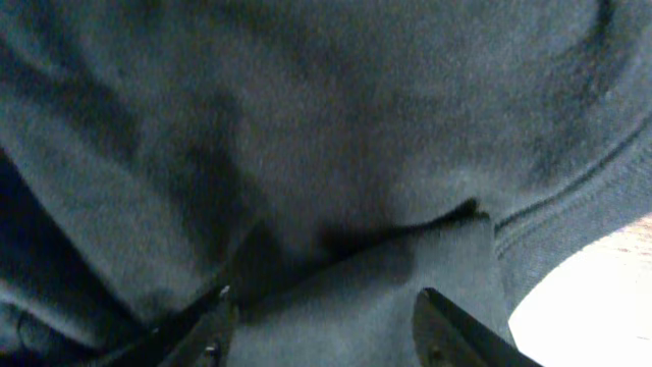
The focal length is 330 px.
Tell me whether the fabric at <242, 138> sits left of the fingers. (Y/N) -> Y
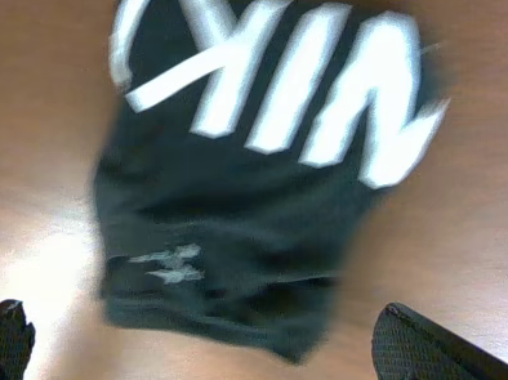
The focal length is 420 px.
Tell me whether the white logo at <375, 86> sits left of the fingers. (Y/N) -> N
